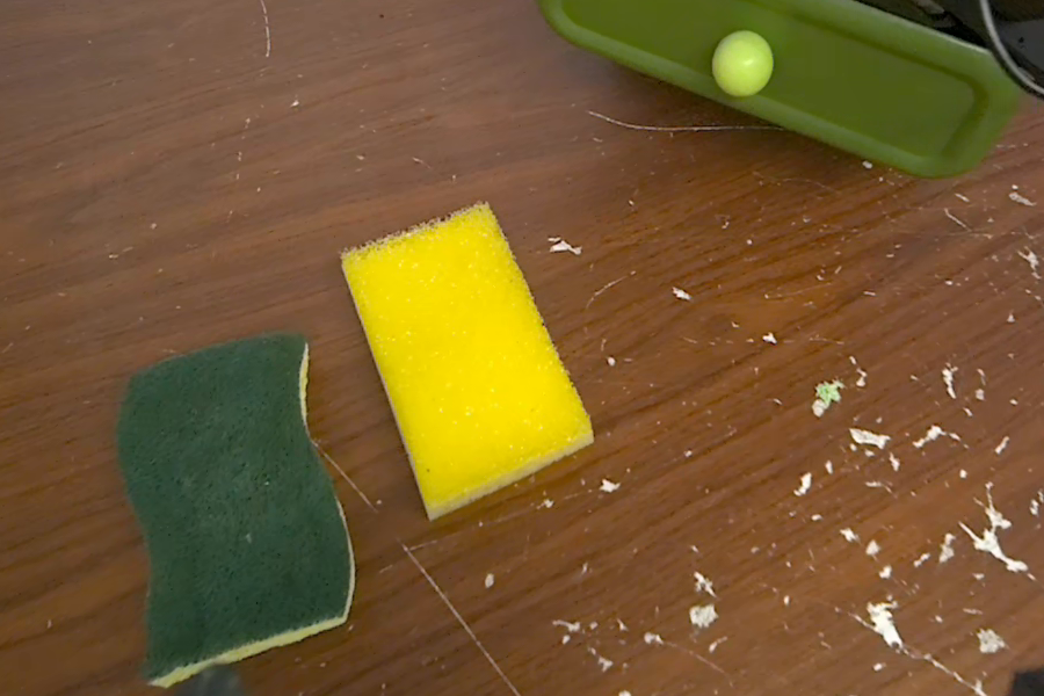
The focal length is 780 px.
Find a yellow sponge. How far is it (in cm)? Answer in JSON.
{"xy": [484, 398], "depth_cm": 31.3}
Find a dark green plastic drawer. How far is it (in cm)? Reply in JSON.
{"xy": [886, 88], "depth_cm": 30.6}
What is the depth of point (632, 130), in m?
0.42
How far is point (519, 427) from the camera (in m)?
0.31
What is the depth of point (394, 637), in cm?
27.9
